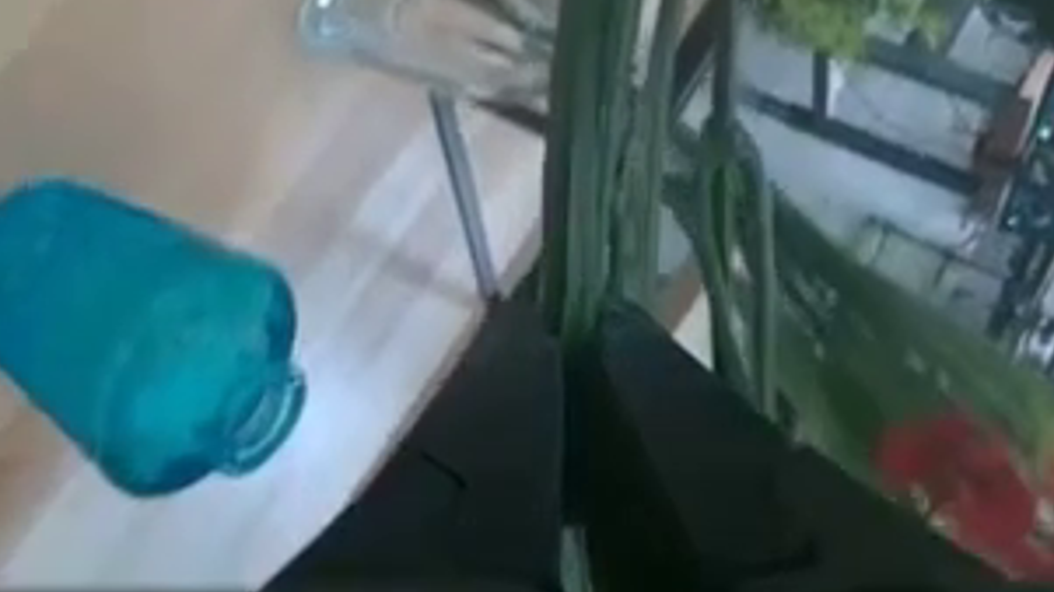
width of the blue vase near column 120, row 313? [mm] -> I'd estimate 62 millimeters.
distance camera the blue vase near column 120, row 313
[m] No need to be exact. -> The camera is 0.29 meters from the blue vase near column 120, row 313.
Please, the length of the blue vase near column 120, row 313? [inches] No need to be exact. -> It measures roughly 4 inches.
